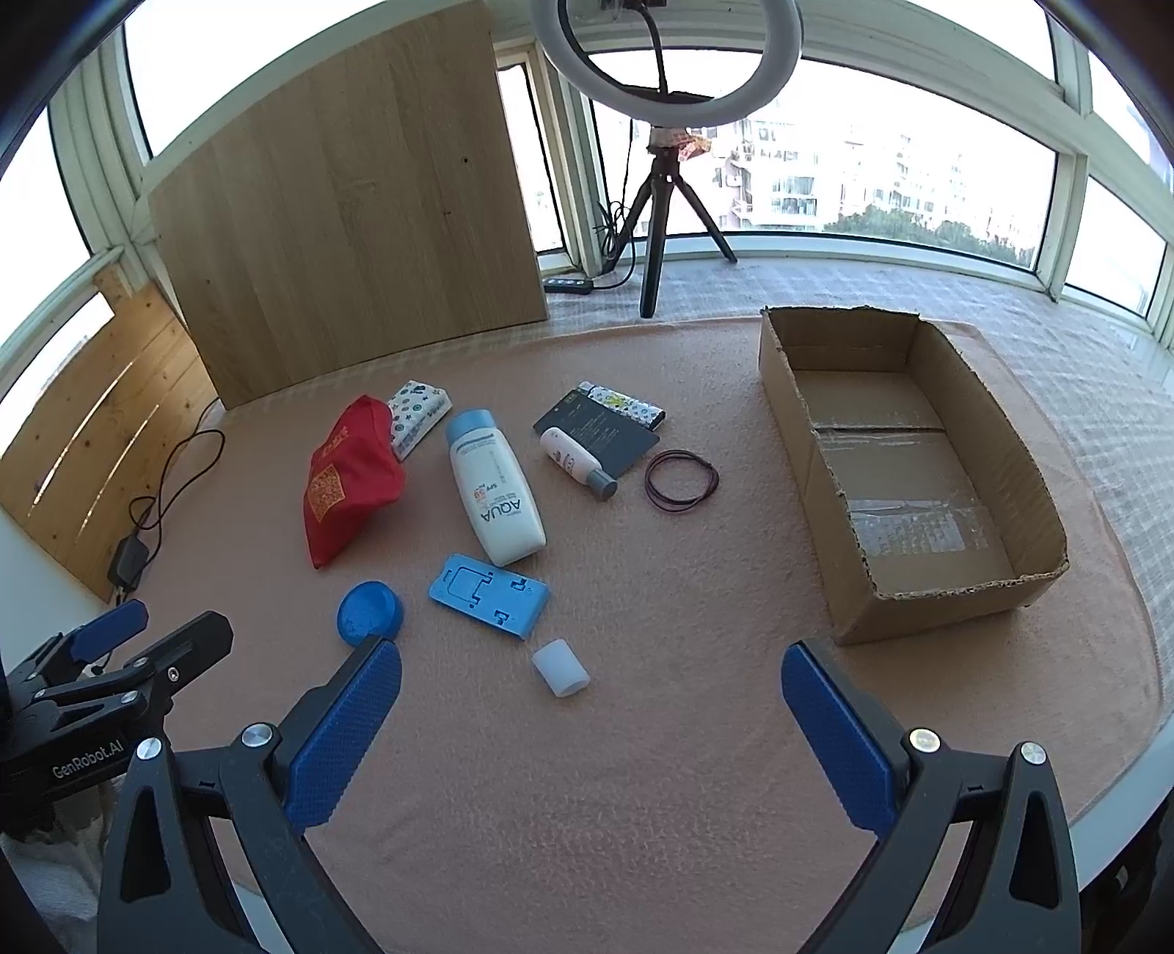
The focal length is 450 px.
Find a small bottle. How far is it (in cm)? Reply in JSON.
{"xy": [491, 481], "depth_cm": 30.5}
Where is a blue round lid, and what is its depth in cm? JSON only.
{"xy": [368, 610], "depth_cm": 27.3}
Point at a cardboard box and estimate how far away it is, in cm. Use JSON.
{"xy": [927, 501], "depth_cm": 26.1}
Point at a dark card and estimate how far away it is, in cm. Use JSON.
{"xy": [617, 442], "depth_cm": 33.6}
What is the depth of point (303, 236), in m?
0.391
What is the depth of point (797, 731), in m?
0.201
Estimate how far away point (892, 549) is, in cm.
24.7
